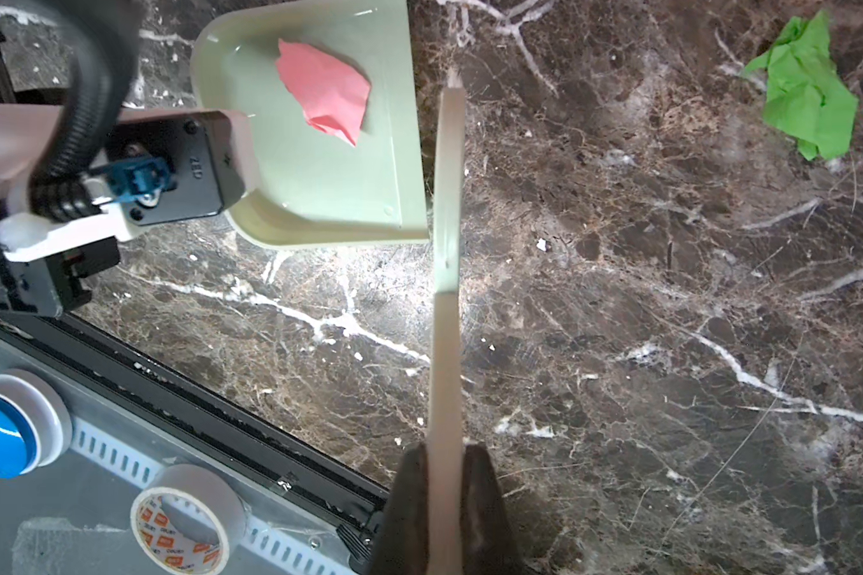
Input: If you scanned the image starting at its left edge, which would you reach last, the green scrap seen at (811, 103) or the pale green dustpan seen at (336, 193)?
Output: the green scrap
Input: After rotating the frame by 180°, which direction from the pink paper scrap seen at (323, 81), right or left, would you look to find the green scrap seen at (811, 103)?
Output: left
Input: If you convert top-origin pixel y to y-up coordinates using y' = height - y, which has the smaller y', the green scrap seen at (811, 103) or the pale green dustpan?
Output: the pale green dustpan
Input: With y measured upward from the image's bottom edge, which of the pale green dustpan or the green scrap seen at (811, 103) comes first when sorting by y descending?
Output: the green scrap
